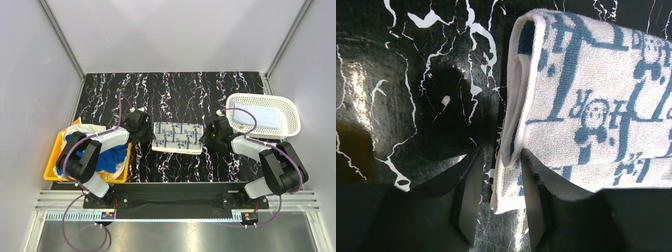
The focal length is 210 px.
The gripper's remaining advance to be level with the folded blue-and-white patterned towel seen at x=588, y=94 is 31 millimetres.
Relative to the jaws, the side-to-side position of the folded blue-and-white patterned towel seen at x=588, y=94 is 61 millimetres right.
